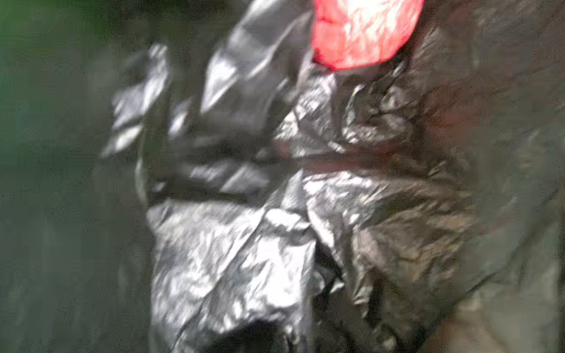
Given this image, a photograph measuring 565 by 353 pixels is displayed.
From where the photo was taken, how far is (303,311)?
117 millimetres

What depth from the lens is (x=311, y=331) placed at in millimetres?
117

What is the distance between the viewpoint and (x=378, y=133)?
143mm

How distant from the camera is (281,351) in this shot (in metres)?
0.08
